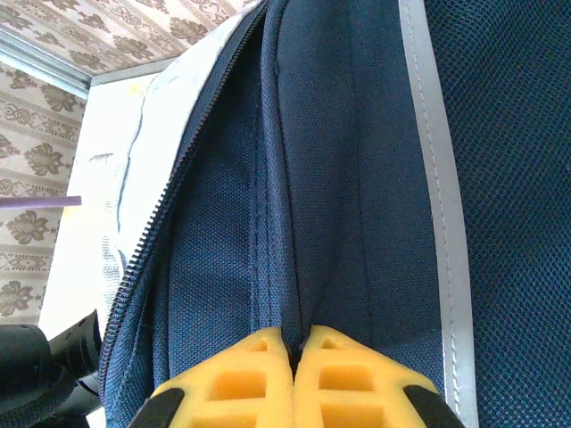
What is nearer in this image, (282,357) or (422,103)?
(282,357)

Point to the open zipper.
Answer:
(161, 242)

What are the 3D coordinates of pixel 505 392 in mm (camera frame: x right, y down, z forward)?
(63, 52, 100)

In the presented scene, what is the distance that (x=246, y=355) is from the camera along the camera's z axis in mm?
75

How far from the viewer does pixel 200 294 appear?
0.356 feet

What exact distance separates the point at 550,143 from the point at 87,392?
10.10 inches

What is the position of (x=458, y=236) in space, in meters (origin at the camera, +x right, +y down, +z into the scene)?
(0.054, 0.007, 0.111)

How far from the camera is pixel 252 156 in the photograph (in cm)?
11.4

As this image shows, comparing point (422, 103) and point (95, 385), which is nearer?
point (422, 103)

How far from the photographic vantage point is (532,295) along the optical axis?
106mm

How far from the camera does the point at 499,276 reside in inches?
4.26

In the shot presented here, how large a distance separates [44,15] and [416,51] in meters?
0.661

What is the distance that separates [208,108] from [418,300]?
0.289 feet

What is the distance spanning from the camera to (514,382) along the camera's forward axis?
0.100m

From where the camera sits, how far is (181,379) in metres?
0.066

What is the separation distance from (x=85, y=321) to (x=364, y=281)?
189 millimetres

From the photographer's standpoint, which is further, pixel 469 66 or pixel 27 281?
pixel 27 281

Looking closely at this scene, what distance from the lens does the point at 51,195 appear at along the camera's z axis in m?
0.722
